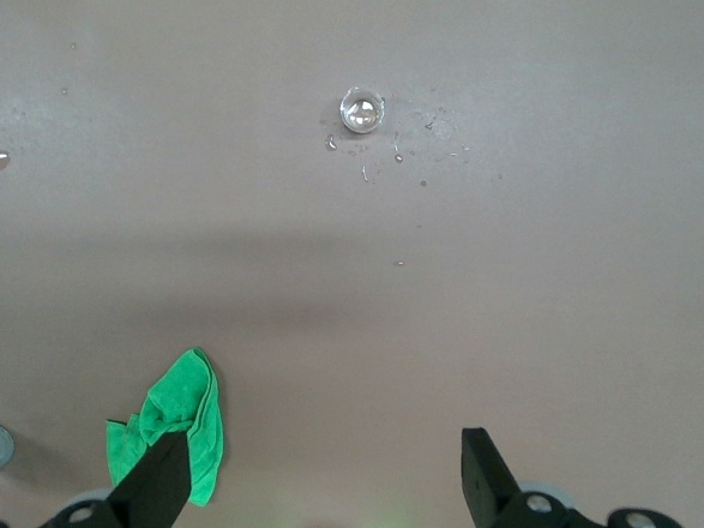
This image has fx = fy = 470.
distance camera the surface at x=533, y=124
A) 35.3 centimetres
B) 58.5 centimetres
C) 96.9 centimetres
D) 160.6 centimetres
B

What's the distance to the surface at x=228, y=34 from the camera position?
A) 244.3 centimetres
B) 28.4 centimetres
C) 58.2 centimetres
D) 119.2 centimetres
C

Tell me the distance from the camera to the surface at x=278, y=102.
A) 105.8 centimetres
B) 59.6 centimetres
B

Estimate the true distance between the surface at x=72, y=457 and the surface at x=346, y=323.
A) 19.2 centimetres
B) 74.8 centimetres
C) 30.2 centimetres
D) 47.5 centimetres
D

